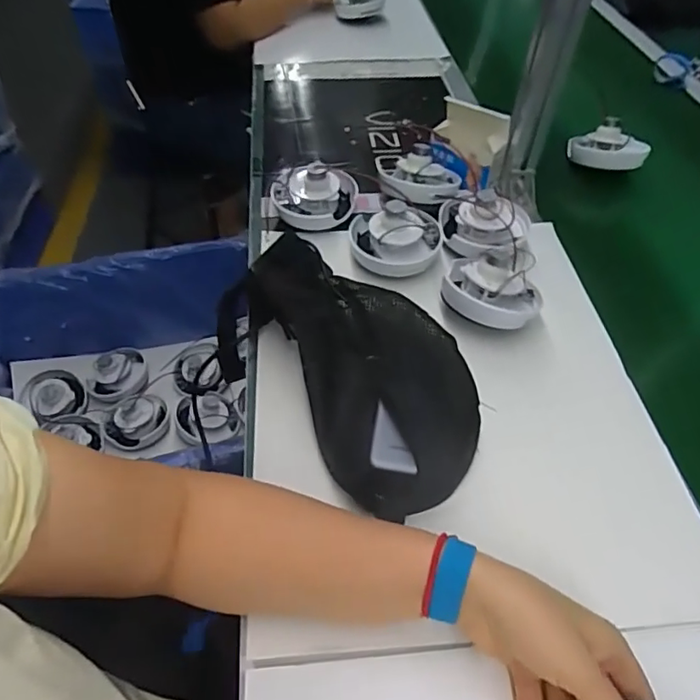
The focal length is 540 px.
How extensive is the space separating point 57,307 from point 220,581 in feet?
2.095

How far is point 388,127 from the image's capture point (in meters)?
0.821

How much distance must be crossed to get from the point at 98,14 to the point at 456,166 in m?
1.294

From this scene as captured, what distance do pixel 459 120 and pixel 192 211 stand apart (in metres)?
1.060

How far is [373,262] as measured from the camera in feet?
1.975

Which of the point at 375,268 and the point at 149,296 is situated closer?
the point at 375,268

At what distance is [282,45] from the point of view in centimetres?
104.4

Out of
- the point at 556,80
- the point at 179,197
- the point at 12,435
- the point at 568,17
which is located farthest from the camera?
the point at 179,197

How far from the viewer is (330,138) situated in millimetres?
801

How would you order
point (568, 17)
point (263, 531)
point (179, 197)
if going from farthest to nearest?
1. point (179, 197)
2. point (568, 17)
3. point (263, 531)

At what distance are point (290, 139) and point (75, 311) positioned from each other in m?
0.431

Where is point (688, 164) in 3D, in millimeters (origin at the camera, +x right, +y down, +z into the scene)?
(517, -284, 829)

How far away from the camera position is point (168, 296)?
88.3 cm

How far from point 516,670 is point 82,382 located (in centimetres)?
80.0

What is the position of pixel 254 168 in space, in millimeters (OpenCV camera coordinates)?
(-137, -261, 780)

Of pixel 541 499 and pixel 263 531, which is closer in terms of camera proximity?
pixel 263 531

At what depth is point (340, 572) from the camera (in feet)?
1.159

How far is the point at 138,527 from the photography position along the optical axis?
13.38 inches

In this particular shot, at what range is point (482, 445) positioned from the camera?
0.492 meters

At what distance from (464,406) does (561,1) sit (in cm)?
41.7

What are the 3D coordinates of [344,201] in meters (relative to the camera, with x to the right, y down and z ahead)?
(-0.007, -0.185, 0.677)

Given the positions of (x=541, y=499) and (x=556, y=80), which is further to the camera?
(x=556, y=80)

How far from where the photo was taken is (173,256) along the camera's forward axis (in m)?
0.863
